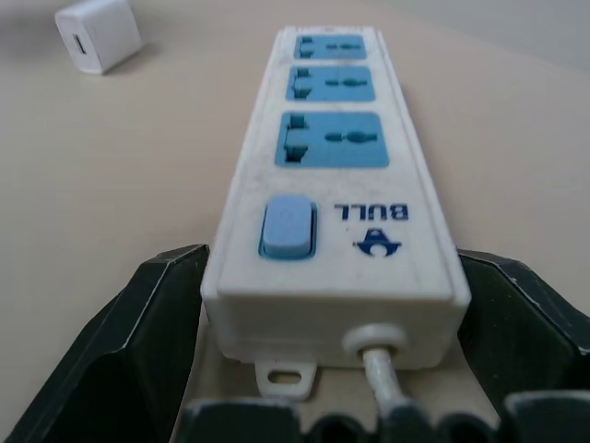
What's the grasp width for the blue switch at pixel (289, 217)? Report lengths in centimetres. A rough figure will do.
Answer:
1 centimeter
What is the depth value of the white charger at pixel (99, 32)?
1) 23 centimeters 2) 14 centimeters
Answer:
1
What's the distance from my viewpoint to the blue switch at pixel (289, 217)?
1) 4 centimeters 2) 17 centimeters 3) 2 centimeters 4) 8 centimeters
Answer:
4
